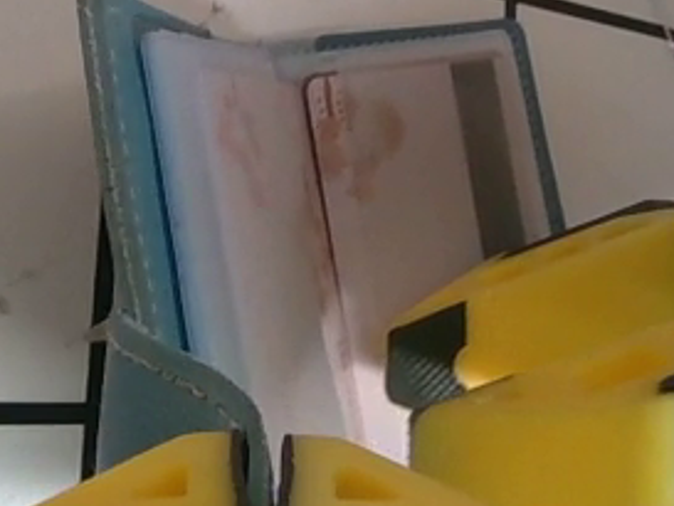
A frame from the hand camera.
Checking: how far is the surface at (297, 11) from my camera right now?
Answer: 20.7 centimeters.
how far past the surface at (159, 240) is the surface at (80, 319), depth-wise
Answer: 5.3 centimeters.
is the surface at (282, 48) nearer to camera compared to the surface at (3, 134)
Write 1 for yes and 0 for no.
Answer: 0
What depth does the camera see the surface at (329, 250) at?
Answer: 19.9 centimeters.
